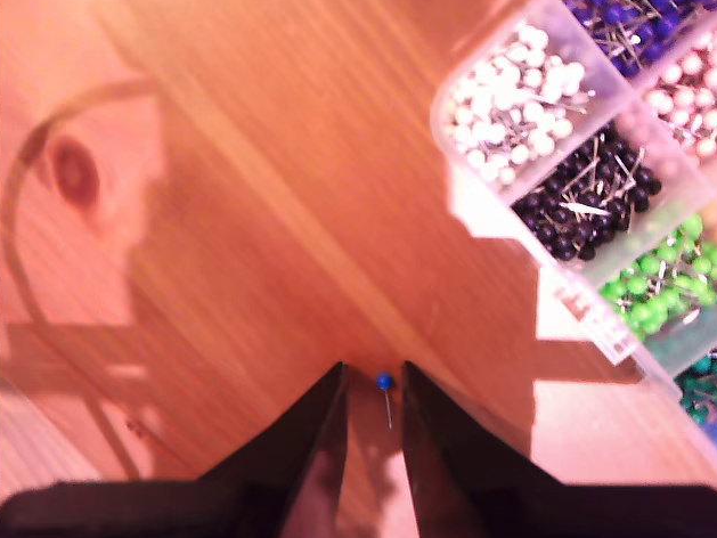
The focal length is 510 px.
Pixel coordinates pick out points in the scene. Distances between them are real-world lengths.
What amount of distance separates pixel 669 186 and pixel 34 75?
148 millimetres

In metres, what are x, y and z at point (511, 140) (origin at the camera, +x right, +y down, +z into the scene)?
(0.033, -0.028, 0.111)

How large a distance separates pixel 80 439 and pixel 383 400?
85 millimetres

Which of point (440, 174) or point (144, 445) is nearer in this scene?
point (440, 174)

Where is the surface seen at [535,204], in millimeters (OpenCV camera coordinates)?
(39, -14, 114)

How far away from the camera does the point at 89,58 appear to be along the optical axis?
0.125 meters

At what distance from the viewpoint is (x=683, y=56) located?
0.105m

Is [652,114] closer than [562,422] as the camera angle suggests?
Yes

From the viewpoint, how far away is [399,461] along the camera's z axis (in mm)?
138

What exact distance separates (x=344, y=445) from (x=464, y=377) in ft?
0.115

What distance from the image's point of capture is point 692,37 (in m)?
0.102

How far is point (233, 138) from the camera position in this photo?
12.5 cm

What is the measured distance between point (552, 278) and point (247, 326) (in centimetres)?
7.7

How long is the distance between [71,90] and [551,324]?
130mm

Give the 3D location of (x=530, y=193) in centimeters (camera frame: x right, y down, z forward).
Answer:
(3.8, -1.7, 11.5)

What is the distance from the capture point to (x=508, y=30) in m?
0.115

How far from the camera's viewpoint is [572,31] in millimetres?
104

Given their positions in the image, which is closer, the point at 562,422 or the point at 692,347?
the point at 692,347

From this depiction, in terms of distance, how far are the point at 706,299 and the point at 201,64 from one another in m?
0.126

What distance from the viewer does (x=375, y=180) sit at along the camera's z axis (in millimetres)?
124

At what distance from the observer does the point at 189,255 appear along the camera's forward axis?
132 mm
